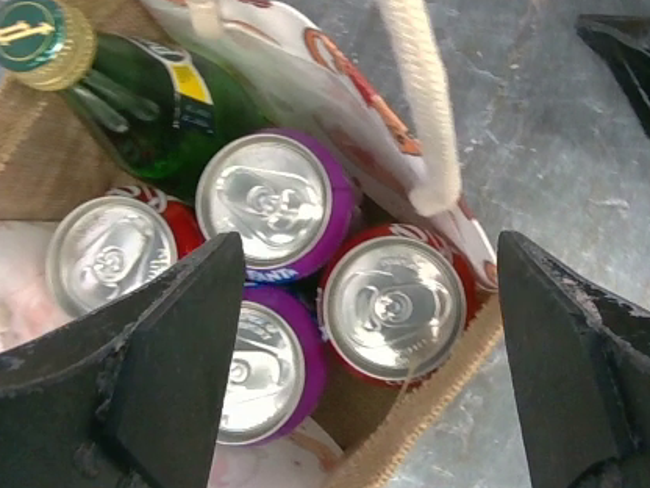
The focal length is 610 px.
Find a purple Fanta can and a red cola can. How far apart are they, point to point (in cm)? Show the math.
Purple Fanta can: pixel (278, 358), depth ≈ 23.3 cm
Red cola can: pixel (396, 290), depth ≈ 23.3 cm
Difference in the image plane ≈ 5.2 cm
Depth difference = 23.3 - 23.3 = 0.0 cm
Straight-line distance = sqrt(difference in the image plane^2 + depth difference^2) = sqrt(5.2^2 + 0.0^2) = 5.2 cm
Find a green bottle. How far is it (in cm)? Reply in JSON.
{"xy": [157, 102], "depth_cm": 23.3}
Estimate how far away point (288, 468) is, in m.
0.264
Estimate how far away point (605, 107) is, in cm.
35.4
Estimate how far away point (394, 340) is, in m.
0.230
